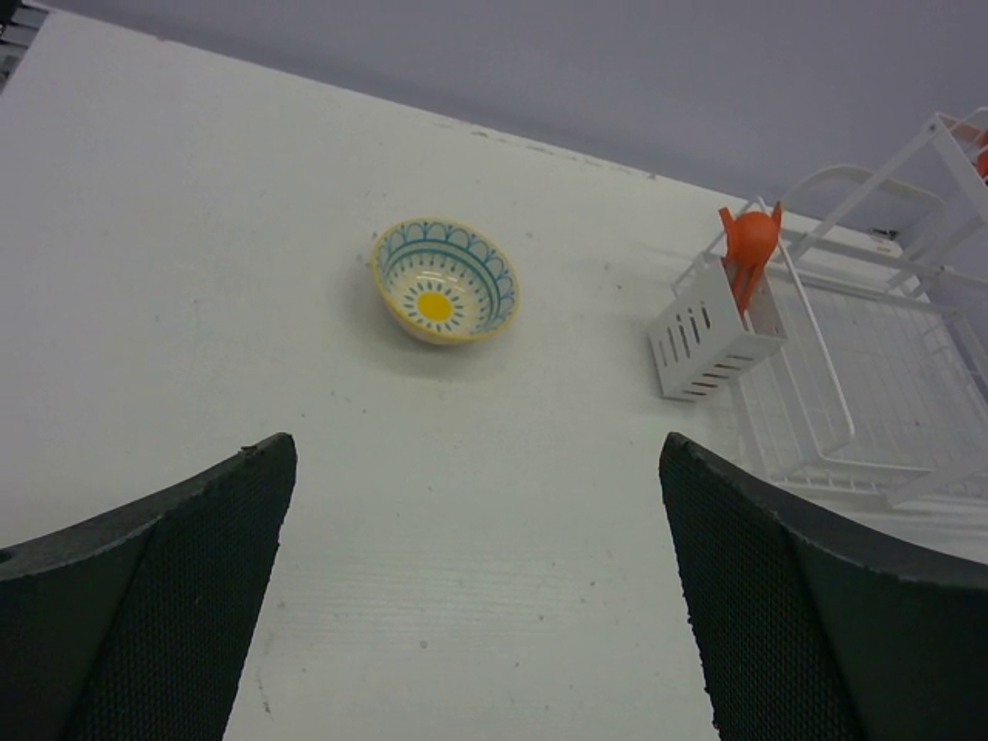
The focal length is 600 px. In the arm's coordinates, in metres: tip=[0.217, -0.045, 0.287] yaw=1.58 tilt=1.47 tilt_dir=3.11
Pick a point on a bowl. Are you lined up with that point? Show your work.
Bowl: at (448, 284)
Going straight down, the gripper lands at: (330, 667)
Gap right in the picture ≈ 0.052 m
Gap up in the picture ≈ 0.310 m
Picture right, in the arm's axes = (cos(yaw), sin(yaw)) = (cos(1.58), sin(1.58)) = (-0.009, 1.000)
Picture up, in the arm's axes = (-sin(yaw), cos(yaw)) = (-1.000, -0.009)
Move = gap right × picture right + gap up × picture up = 0.052 × (-0.009, 1.000) + 0.310 × (-1.000, -0.009) = (-0.310, 0.049) m
Goal = tip + move = (0.217, -0.045) + (-0.310, 0.049) = (-0.093, 0.004) m
Length of the move = √((-0.310)² + 0.049²) = 0.314 m
Lined up (within 0.02 m)? 0.314 ≥ 0.02, so no
